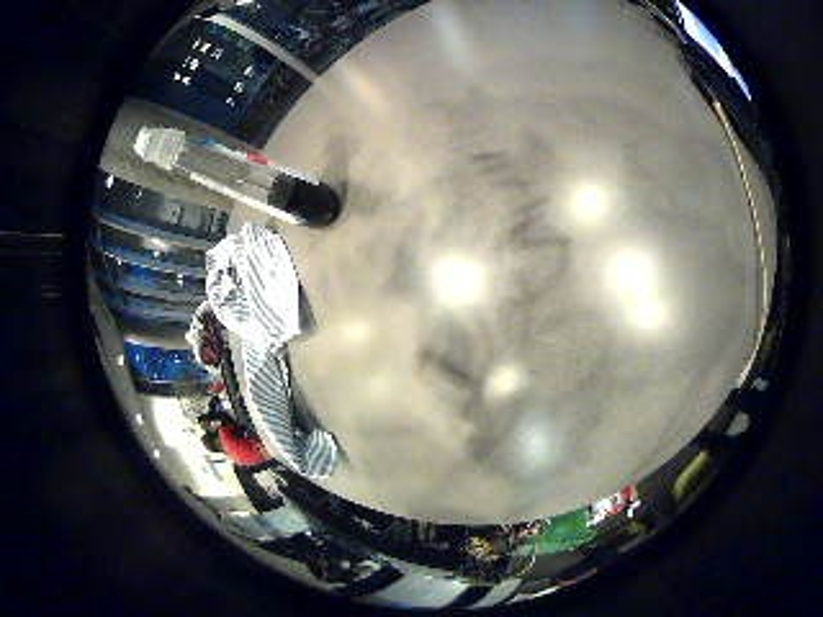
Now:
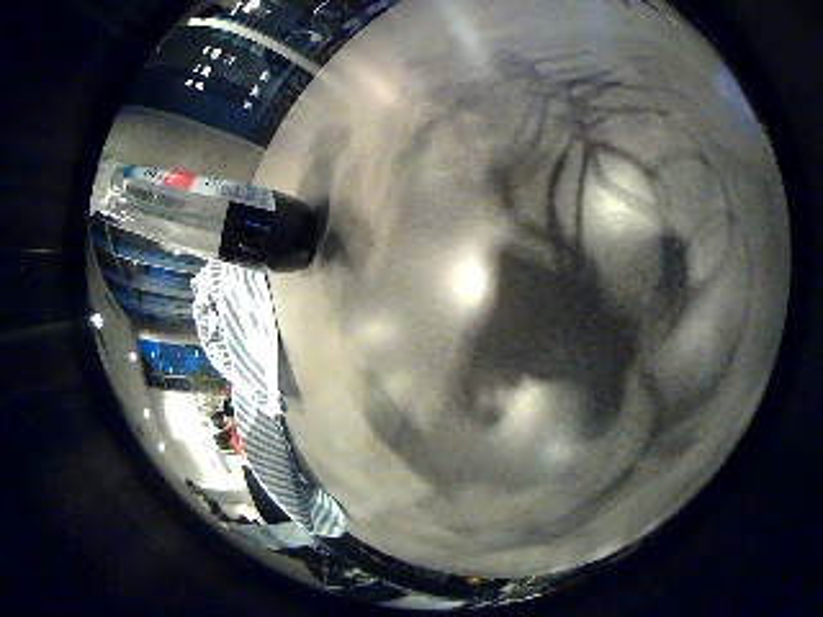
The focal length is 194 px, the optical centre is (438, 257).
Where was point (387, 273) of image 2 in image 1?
[386, 216]
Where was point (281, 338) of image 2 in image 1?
[301, 282]
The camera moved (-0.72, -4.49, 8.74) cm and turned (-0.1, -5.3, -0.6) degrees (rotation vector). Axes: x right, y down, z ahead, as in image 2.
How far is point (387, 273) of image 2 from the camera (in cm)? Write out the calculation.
Same point in image 1: (386, 216)
Lens distortion: small
With the camera's turn undone = (386, 216) rotated by (0.1, 5.3, 0.6) degrees = (405, 216)
Disparity in y = 216 - 273 = -57 px
Pixels from centre = 216 - 257 = -41 px
Depth = (focal length * move down - pixels from centre * move ahead) / disparity = (194 * (-4.49) - (-41) * 8.74) / (-57) = (-871.06 - (-358.34)) / (-57) = -512.72 / (-57) = 9.0 cm
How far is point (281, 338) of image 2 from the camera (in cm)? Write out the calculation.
Same point in image 1: (301, 282)
Lens distortion: too large to triangulate
Estimated depth: about 13.9 cm
